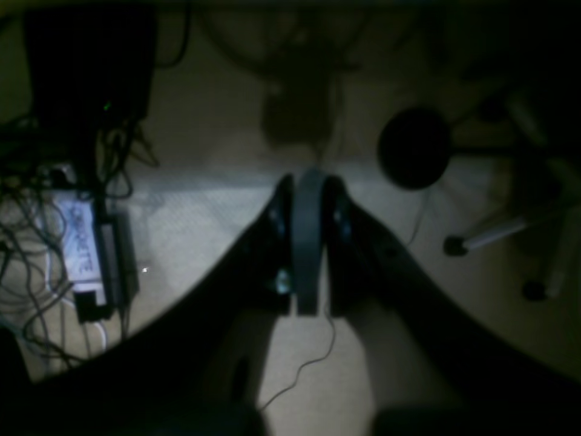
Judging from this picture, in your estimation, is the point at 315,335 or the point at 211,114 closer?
the point at 211,114

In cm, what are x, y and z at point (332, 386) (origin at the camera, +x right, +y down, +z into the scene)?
(7.0, 27.8, 54.5)

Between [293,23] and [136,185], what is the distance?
0.837 feet

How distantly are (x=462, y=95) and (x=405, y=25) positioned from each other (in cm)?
12.3

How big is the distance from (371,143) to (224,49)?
20.8 centimetres

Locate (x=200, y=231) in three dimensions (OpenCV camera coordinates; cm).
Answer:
(-10.8, 1.6, 41.1)

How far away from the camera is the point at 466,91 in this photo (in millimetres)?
440

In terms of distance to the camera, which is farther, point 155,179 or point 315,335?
point 315,335

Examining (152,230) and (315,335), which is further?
(315,335)

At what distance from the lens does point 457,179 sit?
1.534 ft

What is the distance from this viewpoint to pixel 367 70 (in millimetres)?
410

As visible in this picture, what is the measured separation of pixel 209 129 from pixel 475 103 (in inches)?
14.31

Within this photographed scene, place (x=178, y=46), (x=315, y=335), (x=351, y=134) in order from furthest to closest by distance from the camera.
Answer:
1. (x=315, y=335)
2. (x=351, y=134)
3. (x=178, y=46)

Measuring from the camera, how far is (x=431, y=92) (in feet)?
1.413

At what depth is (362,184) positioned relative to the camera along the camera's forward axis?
440 millimetres

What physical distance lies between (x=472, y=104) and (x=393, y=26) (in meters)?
0.157

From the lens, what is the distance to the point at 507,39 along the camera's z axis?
432mm

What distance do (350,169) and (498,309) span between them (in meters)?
0.365

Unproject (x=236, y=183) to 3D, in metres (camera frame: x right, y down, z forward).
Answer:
(-0.065, -0.041, 0.408)

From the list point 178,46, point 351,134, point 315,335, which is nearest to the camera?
point 178,46

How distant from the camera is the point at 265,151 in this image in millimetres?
406

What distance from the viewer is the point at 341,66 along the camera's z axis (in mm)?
402

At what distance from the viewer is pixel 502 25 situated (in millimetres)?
427
